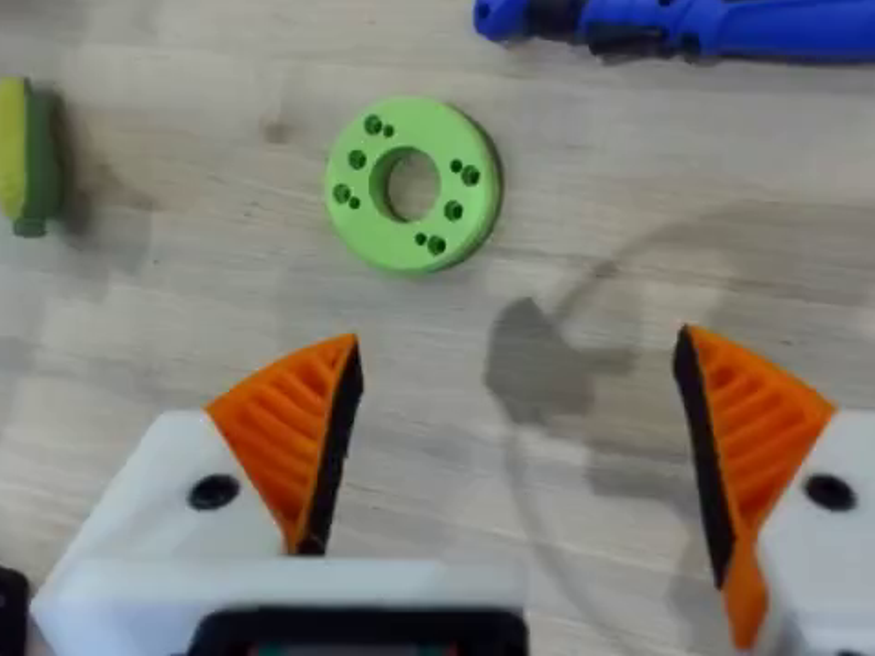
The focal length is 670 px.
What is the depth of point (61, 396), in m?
0.415
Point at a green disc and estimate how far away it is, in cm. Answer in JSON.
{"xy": [415, 185], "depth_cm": 35.2}
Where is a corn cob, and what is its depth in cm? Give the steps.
Location: (22, 151)
Edges: (20, 79), (27, 236)
Span in pixels = sqrt((27 - 20)^2 + (236 - 79)^2) = 157 px
Physical span: about 9.1 cm
Distance from the camera = focal length * physical span / span in pixels = 670 * 9.1 / 157 = 38.8 cm
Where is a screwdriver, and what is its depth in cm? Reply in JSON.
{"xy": [732, 24], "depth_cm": 28.0}
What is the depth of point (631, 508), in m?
0.340
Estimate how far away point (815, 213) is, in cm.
31.1
